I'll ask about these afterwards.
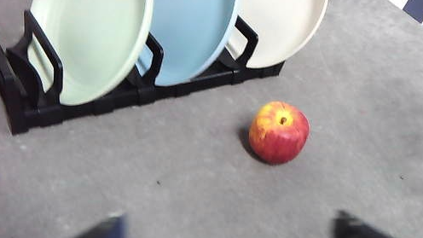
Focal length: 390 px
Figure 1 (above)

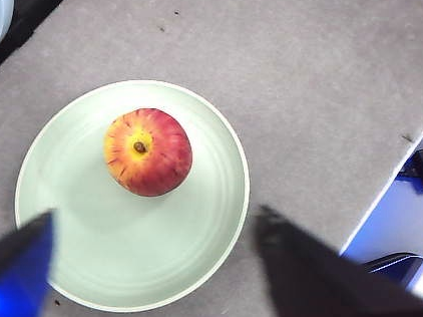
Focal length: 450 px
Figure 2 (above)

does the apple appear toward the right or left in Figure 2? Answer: left
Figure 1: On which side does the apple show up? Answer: right
